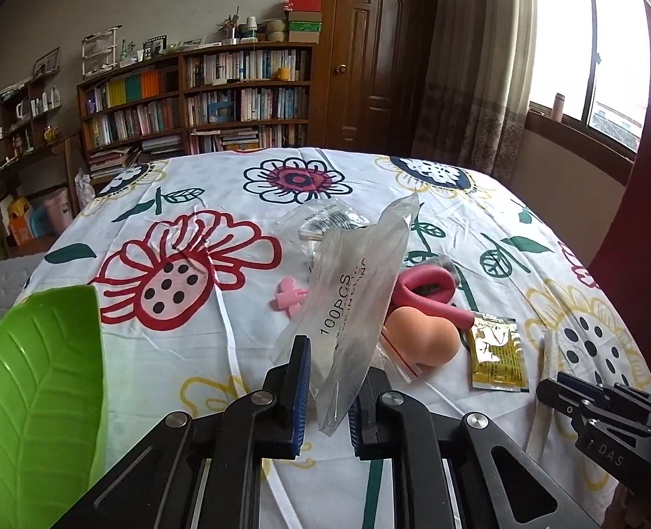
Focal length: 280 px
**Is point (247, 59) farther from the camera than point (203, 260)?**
Yes.

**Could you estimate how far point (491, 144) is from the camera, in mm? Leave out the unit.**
1203

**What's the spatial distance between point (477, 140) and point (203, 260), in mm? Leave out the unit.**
1645

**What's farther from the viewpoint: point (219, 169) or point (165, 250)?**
point (219, 169)

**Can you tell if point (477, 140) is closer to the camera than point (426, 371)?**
No.

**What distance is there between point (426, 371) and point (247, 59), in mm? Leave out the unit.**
1815

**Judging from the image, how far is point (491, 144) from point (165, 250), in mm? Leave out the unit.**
1553

